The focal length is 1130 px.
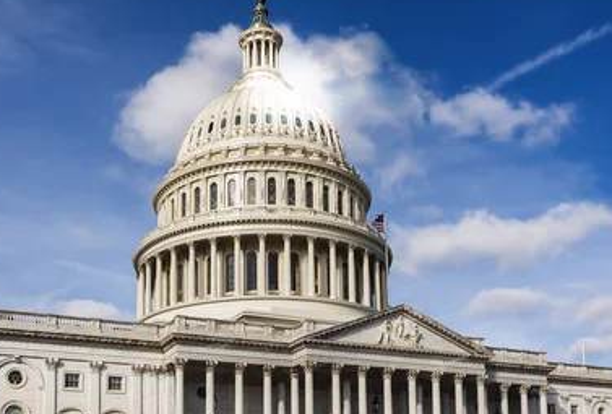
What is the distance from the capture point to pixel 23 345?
77.9 meters

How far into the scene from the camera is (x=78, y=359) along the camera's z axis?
79771 mm

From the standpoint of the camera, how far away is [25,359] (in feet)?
255

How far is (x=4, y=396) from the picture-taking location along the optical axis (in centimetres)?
7652

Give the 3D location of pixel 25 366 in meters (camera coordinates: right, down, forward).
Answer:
(-19.21, 10.87, 77.71)

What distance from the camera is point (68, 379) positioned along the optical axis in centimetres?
7931

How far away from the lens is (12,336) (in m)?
77.4

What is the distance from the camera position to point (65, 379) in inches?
3117

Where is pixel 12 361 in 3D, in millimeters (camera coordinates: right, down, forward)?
(-19985, 10478, 77267)

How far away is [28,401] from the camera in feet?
254

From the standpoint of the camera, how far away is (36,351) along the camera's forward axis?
257 ft

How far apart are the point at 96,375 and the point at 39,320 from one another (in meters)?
5.58

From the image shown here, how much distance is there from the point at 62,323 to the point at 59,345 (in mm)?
1565

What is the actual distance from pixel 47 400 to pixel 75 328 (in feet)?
17.6

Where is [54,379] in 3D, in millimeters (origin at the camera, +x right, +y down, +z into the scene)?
(-17351, 11853, 78366)
